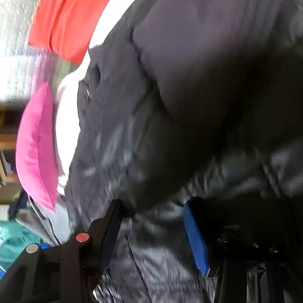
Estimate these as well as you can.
In this image, is the spot at (58, 253) over 0.14 meters away from the camera? Answer yes or no.
no
In this image, is the spot at (58, 38) over 1.1 meters away from the camera? Answer yes or no.
no
In this image, is the spot at (269, 211) over 0.2 meters away from the camera? Answer yes or no.
no
